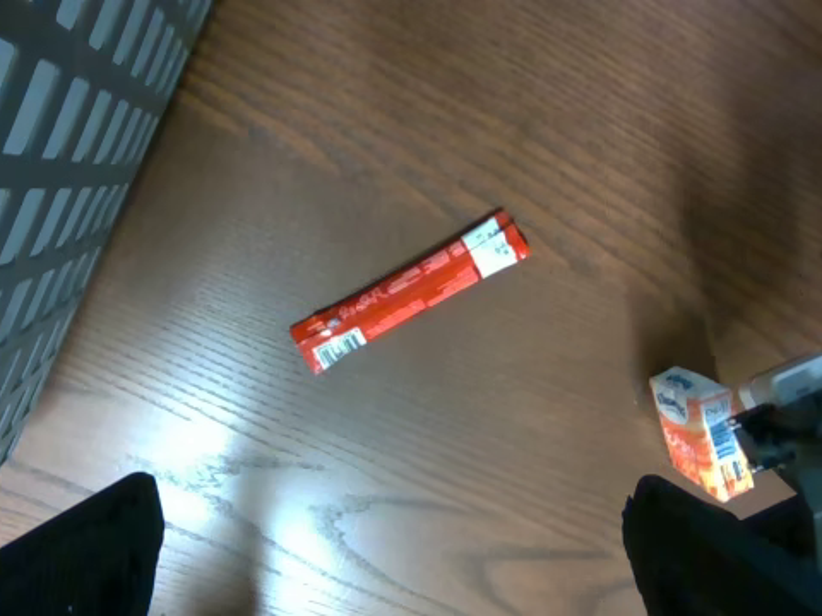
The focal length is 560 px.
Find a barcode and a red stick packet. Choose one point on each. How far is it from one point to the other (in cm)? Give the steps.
Barcode: pixel (348, 341), depth ≈ 35.2 cm
Red stick packet: pixel (490, 247), depth ≈ 35.3 cm
Offset across the image ≈ 10.8 cm
Depth offset = 35.3 − 35.2 = 0.1 cm
Total distance = √(offset across the image² + depth offset²) = √(10.8² + 0.1²) = 10.8 cm
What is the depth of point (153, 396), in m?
0.355
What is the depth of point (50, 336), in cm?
27.8
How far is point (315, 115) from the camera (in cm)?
33.4
